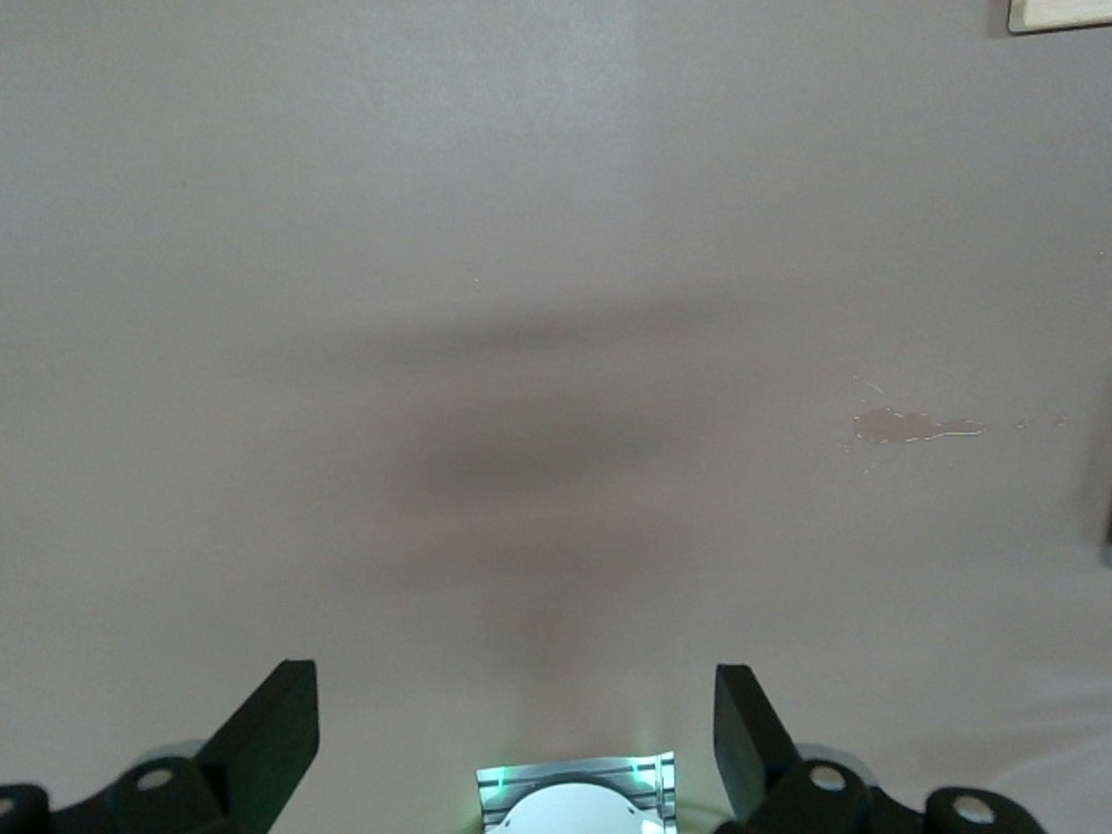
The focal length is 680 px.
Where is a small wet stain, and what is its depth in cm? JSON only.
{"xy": [881, 424], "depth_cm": 54.5}
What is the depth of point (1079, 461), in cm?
56.5
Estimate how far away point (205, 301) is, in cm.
48.5
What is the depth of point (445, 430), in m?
0.528
